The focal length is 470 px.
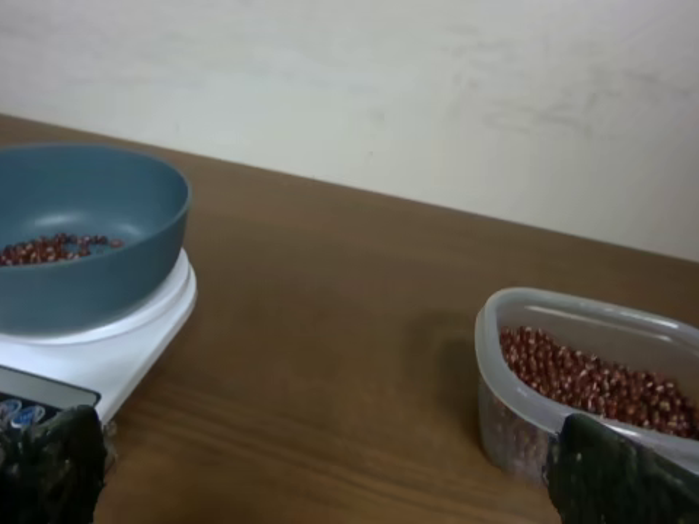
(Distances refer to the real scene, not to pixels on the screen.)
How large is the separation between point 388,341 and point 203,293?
0.513ft

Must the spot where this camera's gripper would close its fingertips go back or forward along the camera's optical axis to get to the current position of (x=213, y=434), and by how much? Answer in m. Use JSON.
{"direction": "forward", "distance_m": 0.182}

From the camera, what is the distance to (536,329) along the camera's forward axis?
1.067ft

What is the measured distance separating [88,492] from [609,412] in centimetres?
28.9

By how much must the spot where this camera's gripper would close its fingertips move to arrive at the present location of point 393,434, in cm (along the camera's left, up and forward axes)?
(-3.1, -7.4, 20.3)

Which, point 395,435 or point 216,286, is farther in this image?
point 216,286

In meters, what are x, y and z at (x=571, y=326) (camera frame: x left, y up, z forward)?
(-0.149, -0.044, 0.322)

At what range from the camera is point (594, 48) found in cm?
50.3

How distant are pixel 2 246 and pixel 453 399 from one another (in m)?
0.337

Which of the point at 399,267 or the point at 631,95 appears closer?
the point at 399,267

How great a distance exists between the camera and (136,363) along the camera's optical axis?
0.930ft

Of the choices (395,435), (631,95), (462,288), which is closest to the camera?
(395,435)

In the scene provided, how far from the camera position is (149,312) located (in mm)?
303

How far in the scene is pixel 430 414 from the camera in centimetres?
31.7

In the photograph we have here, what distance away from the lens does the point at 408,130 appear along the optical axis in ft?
1.899

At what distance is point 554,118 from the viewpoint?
1.783 feet

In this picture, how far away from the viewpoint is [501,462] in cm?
28.3

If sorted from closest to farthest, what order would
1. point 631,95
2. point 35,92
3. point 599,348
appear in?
point 599,348, point 631,95, point 35,92

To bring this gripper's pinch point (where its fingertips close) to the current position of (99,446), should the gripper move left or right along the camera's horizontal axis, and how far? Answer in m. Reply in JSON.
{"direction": "left", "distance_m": 0.046}

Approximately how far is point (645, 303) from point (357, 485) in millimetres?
381

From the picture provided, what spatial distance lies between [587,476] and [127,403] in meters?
0.272

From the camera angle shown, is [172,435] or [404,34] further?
[404,34]

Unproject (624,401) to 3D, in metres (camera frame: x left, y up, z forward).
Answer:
(-0.170, -0.086, 0.297)

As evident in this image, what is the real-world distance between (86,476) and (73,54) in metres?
0.684

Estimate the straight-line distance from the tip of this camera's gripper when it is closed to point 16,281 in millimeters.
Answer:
203

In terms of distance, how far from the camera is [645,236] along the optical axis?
590 millimetres

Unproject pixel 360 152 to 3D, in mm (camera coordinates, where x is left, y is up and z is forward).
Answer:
(-13, 140, 603)
